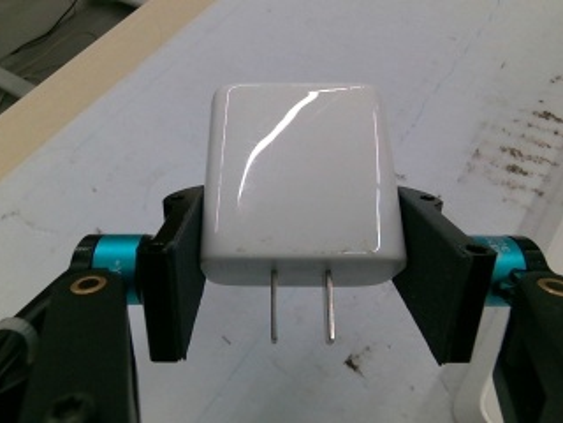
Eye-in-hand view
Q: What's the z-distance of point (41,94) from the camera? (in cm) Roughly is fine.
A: 29
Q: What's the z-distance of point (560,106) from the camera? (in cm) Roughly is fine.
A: 23
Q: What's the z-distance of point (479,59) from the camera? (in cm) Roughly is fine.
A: 25
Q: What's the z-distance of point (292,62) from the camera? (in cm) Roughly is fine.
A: 27
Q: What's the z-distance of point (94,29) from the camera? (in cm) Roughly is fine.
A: 152
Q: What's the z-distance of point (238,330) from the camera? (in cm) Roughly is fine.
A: 18
